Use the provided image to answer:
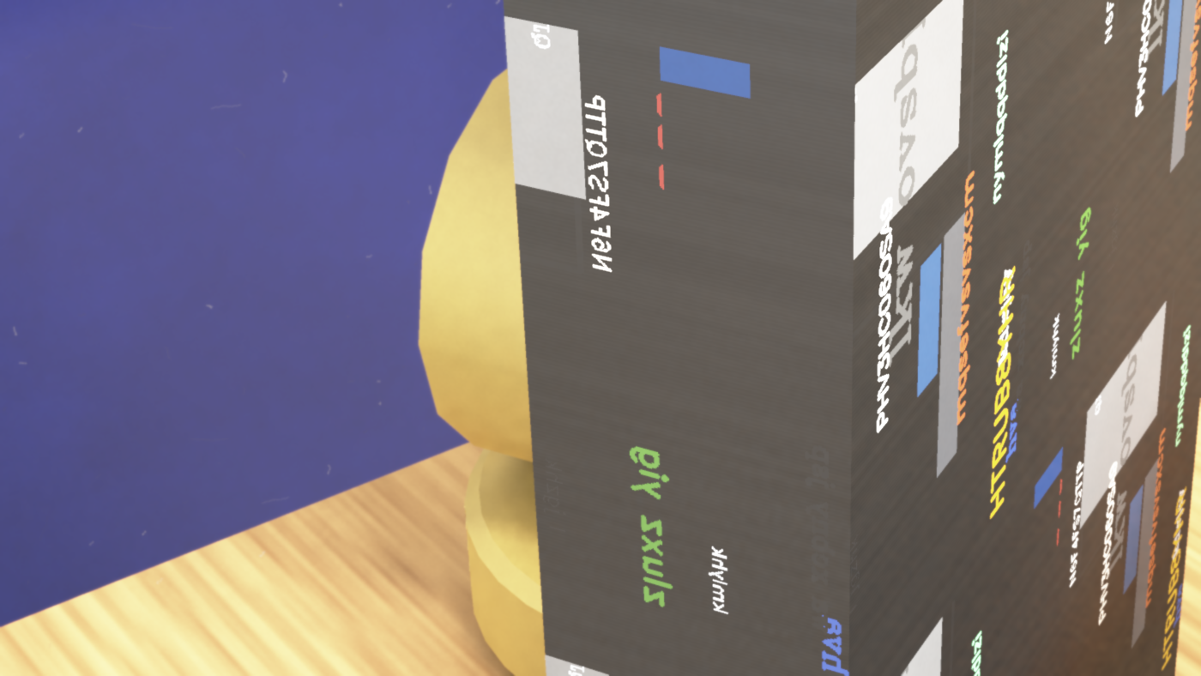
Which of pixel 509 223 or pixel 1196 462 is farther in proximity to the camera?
pixel 1196 462

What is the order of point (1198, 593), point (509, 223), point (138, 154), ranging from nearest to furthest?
point (509, 223), point (1198, 593), point (138, 154)

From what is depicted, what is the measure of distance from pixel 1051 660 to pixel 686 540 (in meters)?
0.129

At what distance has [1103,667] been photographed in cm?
54.7

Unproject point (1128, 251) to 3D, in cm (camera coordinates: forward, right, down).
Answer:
(49.2, 9.9, -1.6)

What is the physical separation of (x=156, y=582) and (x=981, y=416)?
0.342 meters

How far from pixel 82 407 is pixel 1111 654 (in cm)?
51.4

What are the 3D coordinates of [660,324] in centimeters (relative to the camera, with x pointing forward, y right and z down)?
(38.9, 0.9, -0.2)

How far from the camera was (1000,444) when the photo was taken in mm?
448

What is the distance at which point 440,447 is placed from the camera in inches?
42.34

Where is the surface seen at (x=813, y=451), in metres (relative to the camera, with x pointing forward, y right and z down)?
(0.387, 0.031, 0.017)

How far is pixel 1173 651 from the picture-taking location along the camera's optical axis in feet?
1.975

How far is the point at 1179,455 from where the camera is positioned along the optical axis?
1.854ft

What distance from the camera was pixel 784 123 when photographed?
0.361 meters

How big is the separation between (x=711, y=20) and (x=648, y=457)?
0.076 metres

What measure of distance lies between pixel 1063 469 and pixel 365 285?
0.563 m

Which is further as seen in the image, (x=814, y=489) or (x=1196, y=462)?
(x=1196, y=462)

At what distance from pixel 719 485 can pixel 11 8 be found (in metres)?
0.548

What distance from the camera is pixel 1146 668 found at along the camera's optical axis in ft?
1.910

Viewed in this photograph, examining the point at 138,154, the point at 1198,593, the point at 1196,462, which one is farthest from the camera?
the point at 138,154

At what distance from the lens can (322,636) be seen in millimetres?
695

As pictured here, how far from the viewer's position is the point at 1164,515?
1.853 feet
